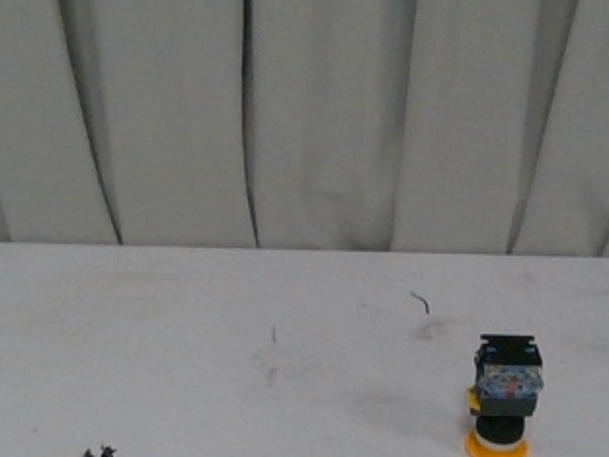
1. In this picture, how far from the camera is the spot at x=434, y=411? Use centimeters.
50.3 centimeters.
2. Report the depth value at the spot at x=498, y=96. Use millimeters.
606 millimeters.
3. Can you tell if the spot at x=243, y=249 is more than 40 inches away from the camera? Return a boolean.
False
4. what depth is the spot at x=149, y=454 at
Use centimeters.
46.8 centimeters.
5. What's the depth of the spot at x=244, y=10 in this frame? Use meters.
0.592 meters.
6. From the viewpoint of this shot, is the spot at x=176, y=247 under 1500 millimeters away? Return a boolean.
True
